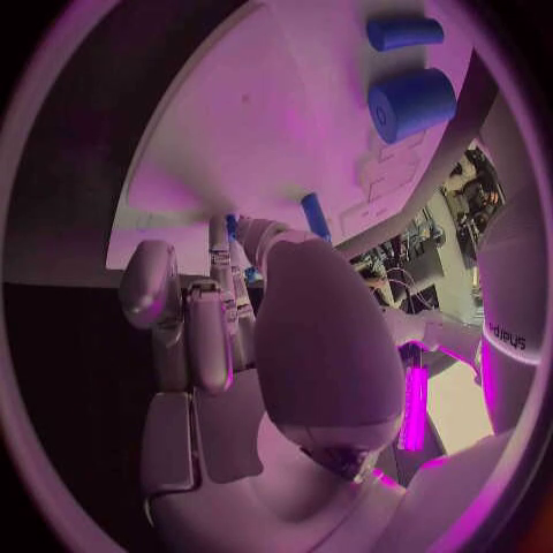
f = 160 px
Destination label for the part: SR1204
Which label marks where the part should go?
The part should go to the place labelled SR1204.
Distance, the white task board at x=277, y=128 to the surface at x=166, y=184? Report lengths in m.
0.074 m.
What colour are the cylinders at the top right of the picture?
The cylinders are blue.
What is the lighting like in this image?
The scene is fairly dim and has a strong pink-purple tint.
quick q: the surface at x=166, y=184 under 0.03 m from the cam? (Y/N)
N.
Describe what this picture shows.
A fisheye view shows a pale robotic hand reaching toward a white surface with several blue cylindrical pieces on it, with cluttered equipment in the background.
